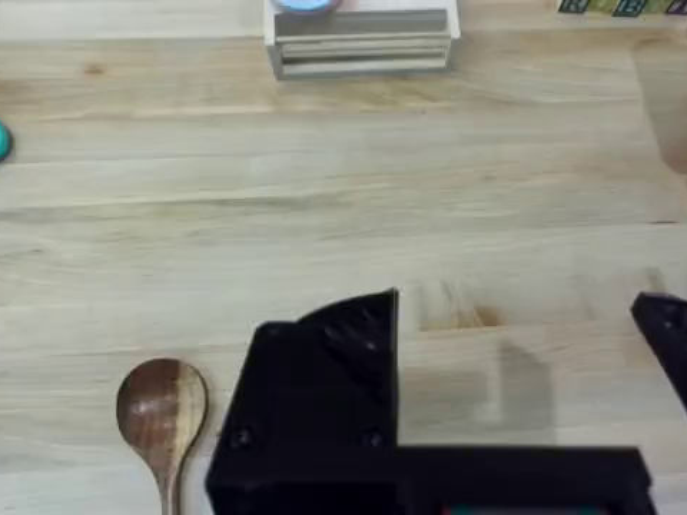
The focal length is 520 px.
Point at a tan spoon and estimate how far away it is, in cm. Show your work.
Pixel: (162, 402)
Edge pixels: (117, 423), (192, 443)
Span in pixels = sqrt((192 - 117)^2 + (443 - 423)^2) = 78 px
Actual span: about 6.3 cm
Depth = focal length * actual span / span in pixels = 520 * 6.3 / 78 = 42.0 cm
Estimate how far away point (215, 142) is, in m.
0.51
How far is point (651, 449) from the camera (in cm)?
45.1
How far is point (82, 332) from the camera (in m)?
0.45
